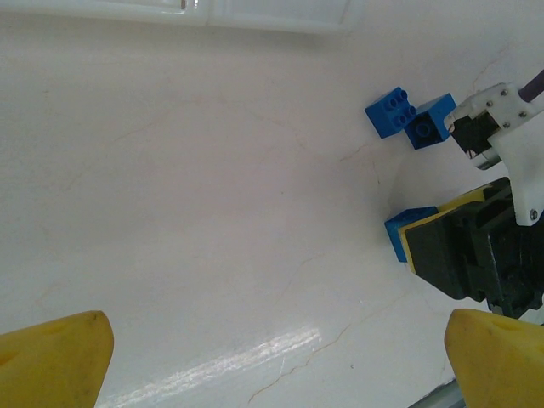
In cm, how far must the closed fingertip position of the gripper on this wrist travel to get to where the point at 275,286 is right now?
15.0

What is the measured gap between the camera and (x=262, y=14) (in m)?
0.220

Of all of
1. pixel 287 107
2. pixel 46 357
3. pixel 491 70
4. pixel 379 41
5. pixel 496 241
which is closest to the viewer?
pixel 46 357

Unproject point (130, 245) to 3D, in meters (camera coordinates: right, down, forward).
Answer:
(-0.086, 0.025, 0.202)

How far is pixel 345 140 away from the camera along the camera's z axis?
284mm

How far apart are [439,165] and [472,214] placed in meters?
0.150

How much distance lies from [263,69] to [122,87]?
0.339ft

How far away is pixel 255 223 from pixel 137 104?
0.111m

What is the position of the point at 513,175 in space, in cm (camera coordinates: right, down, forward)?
(12.6, -1.5, 17.2)

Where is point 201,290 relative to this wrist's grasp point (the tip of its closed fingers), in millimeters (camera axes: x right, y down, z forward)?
(-48, 22, 124)

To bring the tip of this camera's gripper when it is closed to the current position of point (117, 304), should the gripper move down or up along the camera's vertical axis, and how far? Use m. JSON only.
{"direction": "down", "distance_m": 0.025}

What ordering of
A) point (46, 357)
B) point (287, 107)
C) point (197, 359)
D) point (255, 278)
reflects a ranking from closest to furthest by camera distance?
point (46, 357)
point (197, 359)
point (255, 278)
point (287, 107)

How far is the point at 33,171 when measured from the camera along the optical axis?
185 mm

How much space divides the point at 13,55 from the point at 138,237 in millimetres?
123

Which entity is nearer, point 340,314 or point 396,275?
point 340,314

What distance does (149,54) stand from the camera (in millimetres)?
219

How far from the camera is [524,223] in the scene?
0.575ft

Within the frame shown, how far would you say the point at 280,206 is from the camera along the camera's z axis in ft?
0.819

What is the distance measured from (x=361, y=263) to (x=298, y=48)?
0.605 ft

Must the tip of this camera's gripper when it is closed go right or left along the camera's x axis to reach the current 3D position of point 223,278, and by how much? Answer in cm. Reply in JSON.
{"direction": "left", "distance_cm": 3.4}

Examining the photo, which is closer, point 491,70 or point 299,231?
point 299,231

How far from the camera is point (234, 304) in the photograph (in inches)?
8.90

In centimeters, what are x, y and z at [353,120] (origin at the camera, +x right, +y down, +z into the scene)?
(7.0, -7.2, 29.0)

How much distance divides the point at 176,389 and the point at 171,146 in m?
0.153

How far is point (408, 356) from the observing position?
11.39 inches

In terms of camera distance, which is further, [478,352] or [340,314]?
[340,314]

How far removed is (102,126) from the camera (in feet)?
0.664
